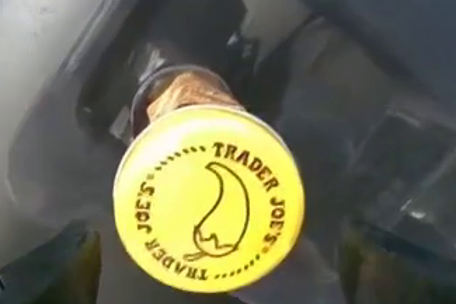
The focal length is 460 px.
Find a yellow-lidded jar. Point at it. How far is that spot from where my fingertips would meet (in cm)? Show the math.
Where the fingertips would meet: pixel (217, 240), depth ≈ 11.0 cm
Yellow-lidded jar: pixel (209, 216), depth ≈ 11.4 cm
Forward = object depth - fingertip depth = 11.4 - 11.0 = 0.4 cm
Right of the fingertips ≈ -0.1 cm
Down from the fingertips ≈ -0.5 cm
Straight-line distance = sqrt(forward^2 + right^2 + down^2) = sqrt(0.4^2 + (-0.1)^2 + (-0.5)^2) = 0.6 cm
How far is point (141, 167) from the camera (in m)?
0.111
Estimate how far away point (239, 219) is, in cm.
11.5
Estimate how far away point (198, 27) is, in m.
0.213
